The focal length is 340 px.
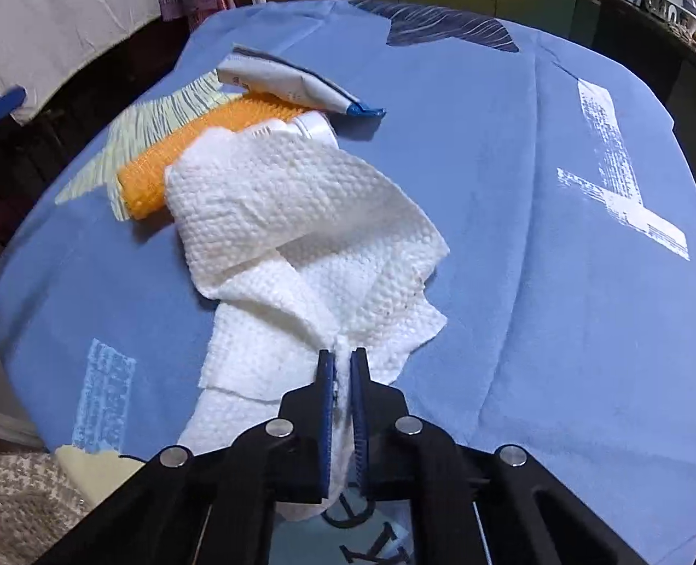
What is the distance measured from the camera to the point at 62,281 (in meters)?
0.170

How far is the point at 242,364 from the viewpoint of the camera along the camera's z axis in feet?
0.423

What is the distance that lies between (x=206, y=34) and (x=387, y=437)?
1.897ft

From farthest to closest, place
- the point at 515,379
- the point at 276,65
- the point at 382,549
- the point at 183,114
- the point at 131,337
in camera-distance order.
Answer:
the point at 183,114, the point at 276,65, the point at 131,337, the point at 515,379, the point at 382,549

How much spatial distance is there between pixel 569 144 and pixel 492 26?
0.706 ft

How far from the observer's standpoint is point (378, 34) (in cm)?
30.4

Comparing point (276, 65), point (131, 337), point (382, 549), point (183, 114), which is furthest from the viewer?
point (183, 114)

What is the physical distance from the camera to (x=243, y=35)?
348 mm

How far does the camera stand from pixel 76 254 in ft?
0.593

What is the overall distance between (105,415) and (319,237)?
0.453ft

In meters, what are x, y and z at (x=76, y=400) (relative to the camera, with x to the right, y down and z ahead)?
(-0.144, 0.064, 0.129)

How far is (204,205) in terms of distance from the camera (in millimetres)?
129

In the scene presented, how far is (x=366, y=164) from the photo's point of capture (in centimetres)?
12.7

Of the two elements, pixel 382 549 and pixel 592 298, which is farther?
pixel 592 298

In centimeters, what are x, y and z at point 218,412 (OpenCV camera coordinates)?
(-5.1, 5.1, 11.8)

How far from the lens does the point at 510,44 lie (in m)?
0.271

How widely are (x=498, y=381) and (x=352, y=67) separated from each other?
279mm

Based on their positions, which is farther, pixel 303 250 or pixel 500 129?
pixel 500 129

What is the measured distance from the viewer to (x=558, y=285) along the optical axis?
0.464ft

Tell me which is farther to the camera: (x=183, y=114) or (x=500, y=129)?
(x=183, y=114)

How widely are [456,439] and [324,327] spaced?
0.225 ft

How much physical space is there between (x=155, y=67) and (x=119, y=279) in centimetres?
157.6

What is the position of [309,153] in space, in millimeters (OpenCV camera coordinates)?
(-15, -52, 129)
